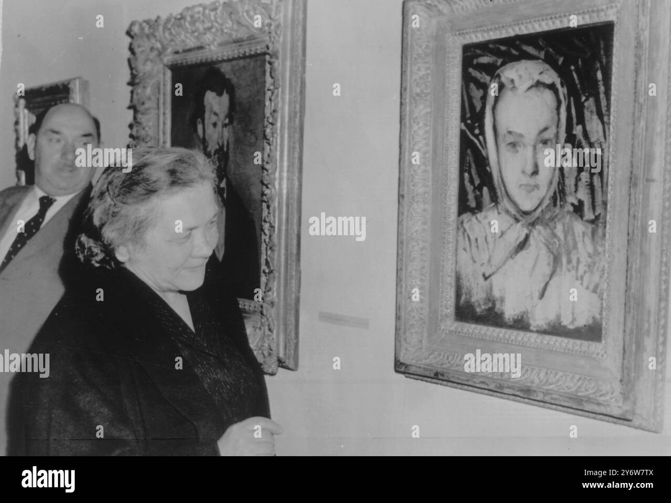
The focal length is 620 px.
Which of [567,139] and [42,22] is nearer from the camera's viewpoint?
[567,139]

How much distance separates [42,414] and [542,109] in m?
1.30

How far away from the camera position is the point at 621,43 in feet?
3.61

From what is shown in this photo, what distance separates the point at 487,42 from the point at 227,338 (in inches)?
34.0

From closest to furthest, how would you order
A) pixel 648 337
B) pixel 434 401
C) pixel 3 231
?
pixel 648 337 < pixel 434 401 < pixel 3 231

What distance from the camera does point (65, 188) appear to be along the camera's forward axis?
153 centimetres

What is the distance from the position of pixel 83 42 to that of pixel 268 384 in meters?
0.96

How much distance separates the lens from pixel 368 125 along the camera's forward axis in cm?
133

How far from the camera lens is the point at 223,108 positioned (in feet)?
4.78

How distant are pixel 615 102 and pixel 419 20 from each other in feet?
1.39

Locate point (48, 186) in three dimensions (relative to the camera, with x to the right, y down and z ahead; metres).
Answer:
(-0.72, -0.16, 1.55)

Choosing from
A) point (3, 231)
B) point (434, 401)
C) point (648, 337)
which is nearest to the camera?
point (648, 337)

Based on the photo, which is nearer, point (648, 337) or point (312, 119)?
point (648, 337)

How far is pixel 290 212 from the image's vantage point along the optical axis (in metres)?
1.40

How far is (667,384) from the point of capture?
44.0 inches

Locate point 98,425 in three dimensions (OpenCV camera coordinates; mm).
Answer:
(-535, 392, 1397)

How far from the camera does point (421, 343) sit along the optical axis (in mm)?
1317

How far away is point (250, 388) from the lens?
1.45 metres

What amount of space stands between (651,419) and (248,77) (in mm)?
1089

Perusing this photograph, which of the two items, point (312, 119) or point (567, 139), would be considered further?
point (312, 119)

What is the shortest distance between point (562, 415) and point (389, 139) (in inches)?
26.0

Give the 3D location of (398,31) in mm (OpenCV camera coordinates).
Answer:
(133, -463, 1302)

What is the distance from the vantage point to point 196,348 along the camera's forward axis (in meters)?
1.43
